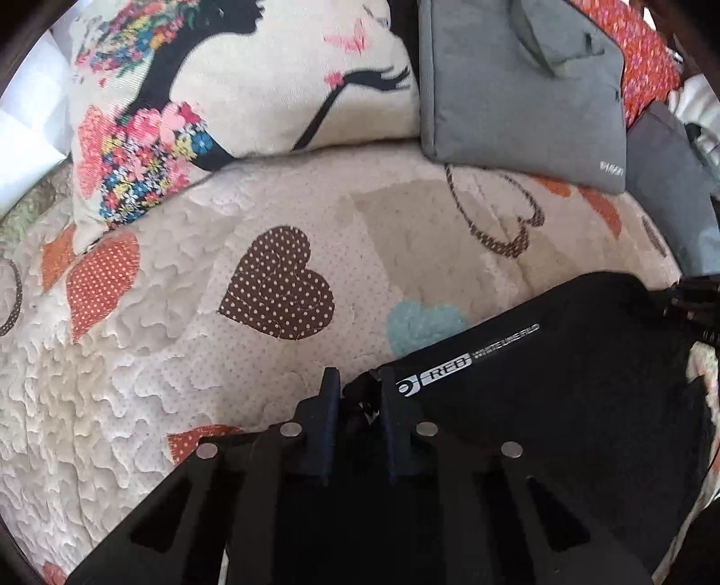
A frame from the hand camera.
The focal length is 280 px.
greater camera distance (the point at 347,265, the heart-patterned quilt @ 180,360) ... the point at 347,265
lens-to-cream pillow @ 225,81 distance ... 5.3 inches
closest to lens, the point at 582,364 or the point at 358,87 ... the point at 582,364
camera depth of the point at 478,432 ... 4.7 inches
